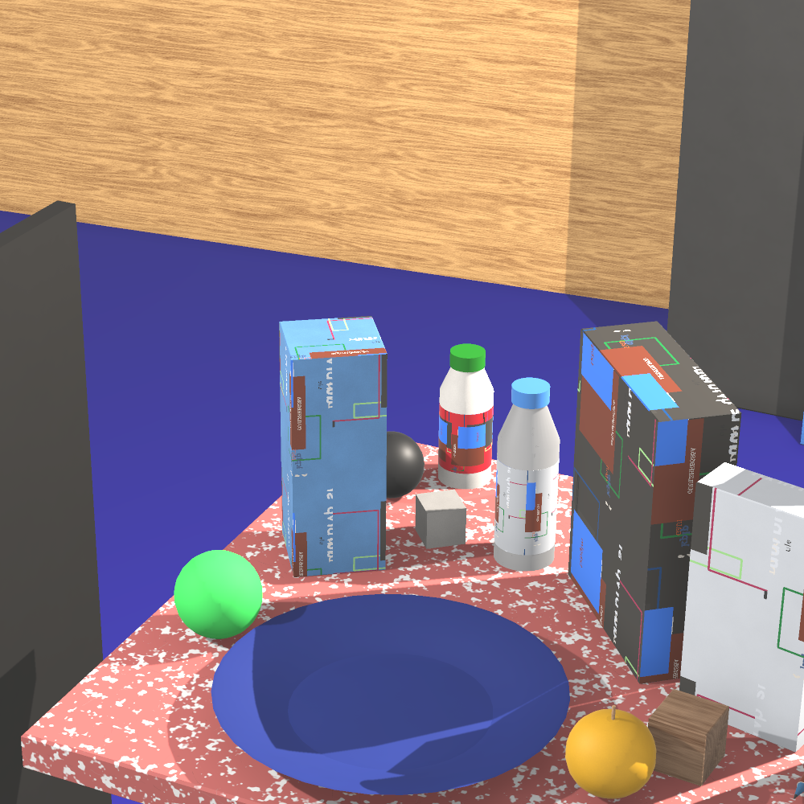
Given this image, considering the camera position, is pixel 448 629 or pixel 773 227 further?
pixel 773 227

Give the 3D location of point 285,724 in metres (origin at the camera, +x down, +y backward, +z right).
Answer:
(0.228, -1.492, -0.082)

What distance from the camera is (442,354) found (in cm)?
390.1

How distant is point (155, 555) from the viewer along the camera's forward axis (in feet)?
10.594

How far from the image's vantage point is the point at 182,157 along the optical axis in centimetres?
433.4

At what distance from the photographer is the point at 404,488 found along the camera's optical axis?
178.2 cm

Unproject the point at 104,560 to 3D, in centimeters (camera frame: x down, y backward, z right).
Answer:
(24.1, -321.2, -45.1)

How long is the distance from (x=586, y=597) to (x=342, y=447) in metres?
0.224

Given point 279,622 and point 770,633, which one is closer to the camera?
point 770,633

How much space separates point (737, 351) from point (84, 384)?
1844 mm

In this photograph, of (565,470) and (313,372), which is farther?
(565,470)

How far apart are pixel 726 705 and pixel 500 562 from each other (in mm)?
299

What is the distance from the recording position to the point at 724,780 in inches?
56.99

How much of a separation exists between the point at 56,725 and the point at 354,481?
310 millimetres

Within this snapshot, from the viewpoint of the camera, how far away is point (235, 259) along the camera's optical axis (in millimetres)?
4307

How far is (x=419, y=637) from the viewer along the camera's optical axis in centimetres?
158.9

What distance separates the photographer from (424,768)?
1448mm
